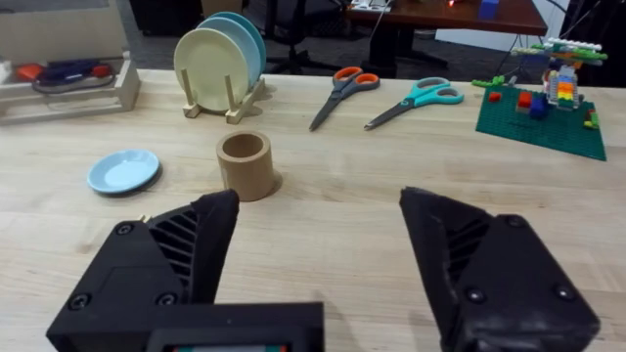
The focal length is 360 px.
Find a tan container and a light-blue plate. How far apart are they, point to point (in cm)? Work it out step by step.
Tan container: at (245, 148), depth ≈ 41.2 cm
Light-blue plate: at (122, 171), depth ≈ 43.7 cm
Difference in the image plane ≈ 15.6 cm
Depth difference = 43.7 - 41.2 = 2.5 cm
Distance = √(difference in the image plane² + depth difference²) = √(15.6² + 2.5²) = 15.8 cm
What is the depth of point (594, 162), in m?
0.457
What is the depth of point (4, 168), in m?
0.446
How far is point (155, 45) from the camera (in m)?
2.919
